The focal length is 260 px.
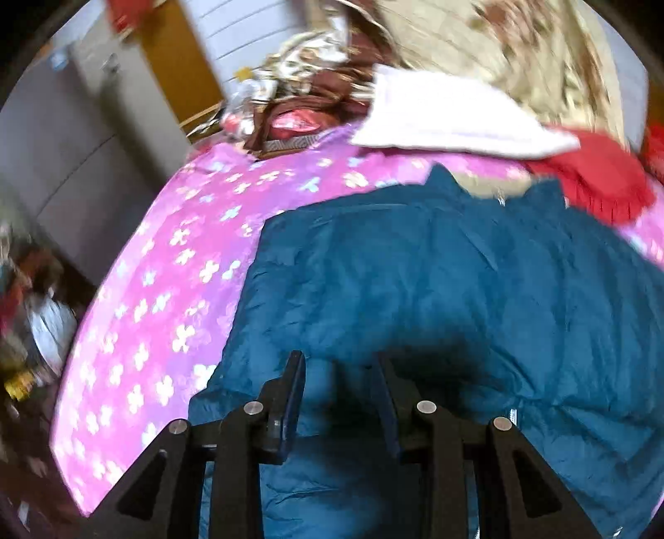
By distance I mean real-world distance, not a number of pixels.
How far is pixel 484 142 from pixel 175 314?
565mm

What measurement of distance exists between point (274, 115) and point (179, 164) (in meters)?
0.949

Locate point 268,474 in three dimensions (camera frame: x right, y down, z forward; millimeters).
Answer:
(-50, 139, 157)

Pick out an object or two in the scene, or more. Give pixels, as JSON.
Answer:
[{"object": "jacket", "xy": [415, 270]}, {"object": "red cloth", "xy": [589, 178]}]

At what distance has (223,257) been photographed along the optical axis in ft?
1.174

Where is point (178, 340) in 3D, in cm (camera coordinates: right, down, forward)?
(-20.7, 6.2, 29.2)

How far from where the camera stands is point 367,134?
392 millimetres

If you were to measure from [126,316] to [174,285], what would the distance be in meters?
0.137

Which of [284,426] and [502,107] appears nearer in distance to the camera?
[284,426]

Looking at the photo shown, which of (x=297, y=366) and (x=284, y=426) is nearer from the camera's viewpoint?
(x=284, y=426)

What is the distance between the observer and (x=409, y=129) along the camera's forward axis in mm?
364

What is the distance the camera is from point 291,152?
0.591 metres

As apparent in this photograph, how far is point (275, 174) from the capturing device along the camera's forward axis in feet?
1.530

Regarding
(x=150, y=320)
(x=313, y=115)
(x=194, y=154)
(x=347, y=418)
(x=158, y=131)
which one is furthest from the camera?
(x=158, y=131)

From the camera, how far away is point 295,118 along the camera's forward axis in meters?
0.529

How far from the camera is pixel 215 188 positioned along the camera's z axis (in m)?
0.512

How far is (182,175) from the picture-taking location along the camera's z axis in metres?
0.576

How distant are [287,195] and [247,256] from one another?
0.135 metres
